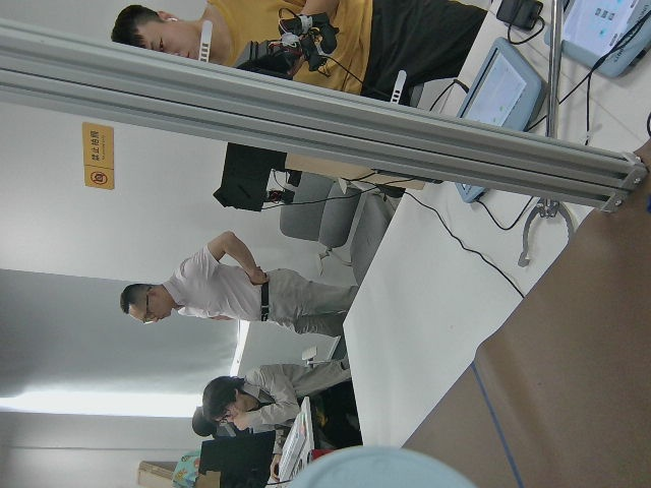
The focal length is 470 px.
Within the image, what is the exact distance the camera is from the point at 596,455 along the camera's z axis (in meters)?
0.559

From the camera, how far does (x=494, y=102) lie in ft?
3.208

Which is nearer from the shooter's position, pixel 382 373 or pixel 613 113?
pixel 613 113

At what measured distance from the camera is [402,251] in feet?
4.571

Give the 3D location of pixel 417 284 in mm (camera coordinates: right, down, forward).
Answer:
(247, 113, 1277)

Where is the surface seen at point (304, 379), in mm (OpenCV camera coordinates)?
(-119, 740, 2534)

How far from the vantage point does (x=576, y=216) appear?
0.764 metres

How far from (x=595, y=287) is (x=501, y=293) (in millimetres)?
344

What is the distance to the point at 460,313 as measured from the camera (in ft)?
3.476

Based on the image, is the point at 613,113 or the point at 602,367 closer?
the point at 602,367

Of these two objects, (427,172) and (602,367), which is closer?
(427,172)

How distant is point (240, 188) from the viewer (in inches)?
49.15

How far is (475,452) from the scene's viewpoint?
0.781m

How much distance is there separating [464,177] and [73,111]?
1.256ft

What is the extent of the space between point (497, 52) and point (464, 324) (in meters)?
0.585

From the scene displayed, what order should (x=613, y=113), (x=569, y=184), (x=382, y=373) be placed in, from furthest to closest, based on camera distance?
(x=382, y=373) > (x=613, y=113) > (x=569, y=184)

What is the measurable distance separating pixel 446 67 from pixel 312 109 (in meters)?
1.172

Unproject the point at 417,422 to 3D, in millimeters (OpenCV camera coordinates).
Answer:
(230, 455, 1189)

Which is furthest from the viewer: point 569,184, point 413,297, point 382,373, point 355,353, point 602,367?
point 355,353

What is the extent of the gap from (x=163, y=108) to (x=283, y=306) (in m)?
2.115

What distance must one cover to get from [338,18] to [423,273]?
82.8 centimetres

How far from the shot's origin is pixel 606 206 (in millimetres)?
557

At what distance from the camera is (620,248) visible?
558 mm
